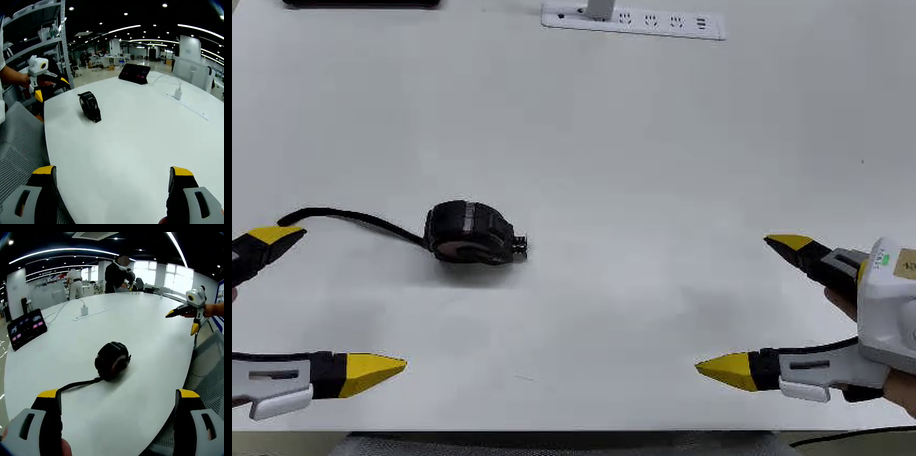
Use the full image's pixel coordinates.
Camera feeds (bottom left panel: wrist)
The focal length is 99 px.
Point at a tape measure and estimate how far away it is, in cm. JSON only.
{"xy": [112, 360], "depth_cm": 20.2}
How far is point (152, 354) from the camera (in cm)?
33.2
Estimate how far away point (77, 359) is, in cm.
28.6
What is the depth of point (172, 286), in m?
3.98
